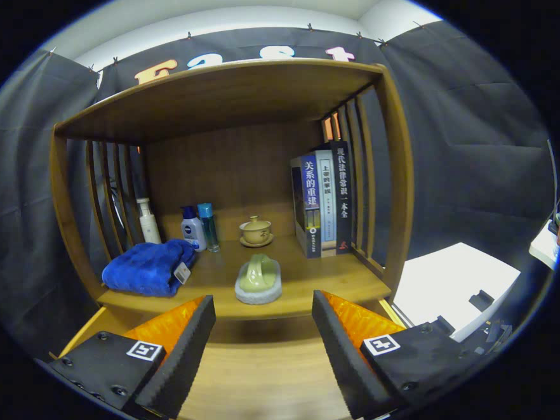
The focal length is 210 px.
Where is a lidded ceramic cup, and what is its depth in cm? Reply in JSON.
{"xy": [257, 230], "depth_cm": 53.9}
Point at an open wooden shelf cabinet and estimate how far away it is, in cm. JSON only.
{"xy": [306, 280], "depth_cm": 36.3}
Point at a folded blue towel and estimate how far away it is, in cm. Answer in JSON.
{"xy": [148, 269], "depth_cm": 34.2}
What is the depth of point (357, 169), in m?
0.381
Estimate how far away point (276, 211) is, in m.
0.632
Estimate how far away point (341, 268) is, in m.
0.381
